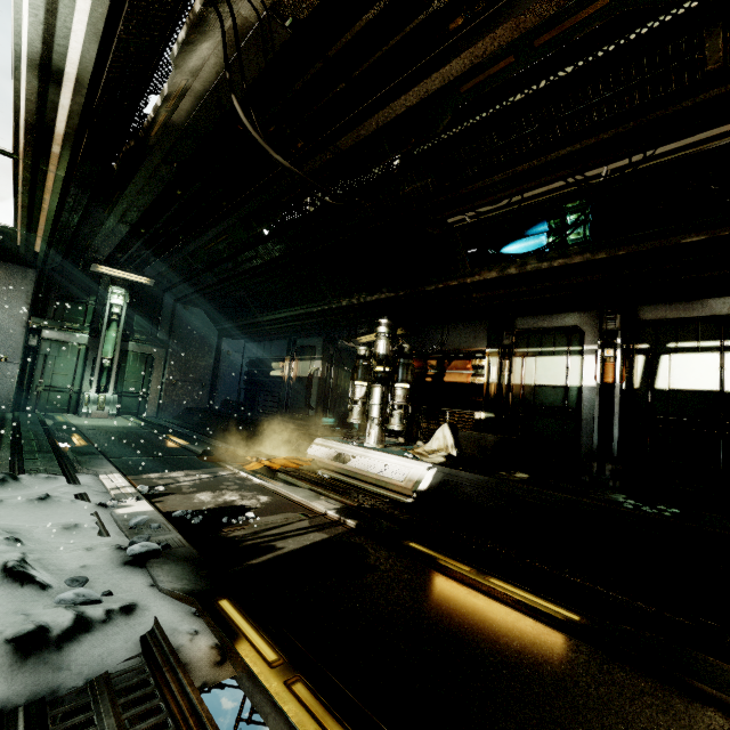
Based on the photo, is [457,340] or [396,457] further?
[457,340]

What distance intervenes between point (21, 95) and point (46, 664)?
5166 mm

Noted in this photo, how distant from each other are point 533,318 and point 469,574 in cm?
491

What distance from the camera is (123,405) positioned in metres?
11.8

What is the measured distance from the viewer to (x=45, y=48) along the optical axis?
3211 millimetres

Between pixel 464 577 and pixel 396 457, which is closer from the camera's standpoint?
pixel 464 577

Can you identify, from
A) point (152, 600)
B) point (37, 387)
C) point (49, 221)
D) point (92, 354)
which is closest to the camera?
point (152, 600)

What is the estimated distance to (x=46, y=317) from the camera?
10516 mm

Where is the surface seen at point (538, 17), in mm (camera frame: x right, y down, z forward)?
(1505, -3005, 3158)

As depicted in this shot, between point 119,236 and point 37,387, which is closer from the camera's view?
point 119,236

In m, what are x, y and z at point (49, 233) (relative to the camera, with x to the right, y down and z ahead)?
(-6.51, -2.72, 7.54)

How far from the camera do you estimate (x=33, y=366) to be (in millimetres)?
10344

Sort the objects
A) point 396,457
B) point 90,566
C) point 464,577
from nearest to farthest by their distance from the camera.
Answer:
point 90,566 → point 464,577 → point 396,457

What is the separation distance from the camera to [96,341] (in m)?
11.3

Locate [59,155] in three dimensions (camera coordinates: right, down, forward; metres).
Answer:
(-4.00, -2.74, 4.79)

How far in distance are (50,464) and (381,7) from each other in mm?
6521

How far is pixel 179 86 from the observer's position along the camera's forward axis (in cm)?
416

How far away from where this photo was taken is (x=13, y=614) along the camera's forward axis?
1.61 metres

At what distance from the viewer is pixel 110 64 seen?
340cm

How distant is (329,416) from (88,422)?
6296 millimetres

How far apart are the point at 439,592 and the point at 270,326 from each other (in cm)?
969

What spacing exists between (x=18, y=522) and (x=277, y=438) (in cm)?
544

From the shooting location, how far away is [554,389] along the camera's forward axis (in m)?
6.05
